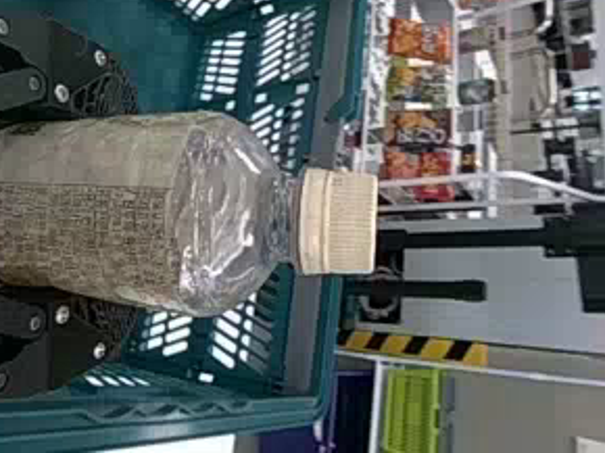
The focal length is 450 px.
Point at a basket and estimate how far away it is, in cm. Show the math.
Position in the image: (414, 387)
Edges: (387, 409), (439, 413)
Apparent span = √((439 − 387)² + (413 − 409)²) = 52 px
Actual span ≈ 19.2 cm
Distance = focal length × actual span / apparent span = 450 × 19.2 / 52 = 166.2 cm
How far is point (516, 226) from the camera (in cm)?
194.5
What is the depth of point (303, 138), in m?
0.438
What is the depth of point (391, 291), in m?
1.680
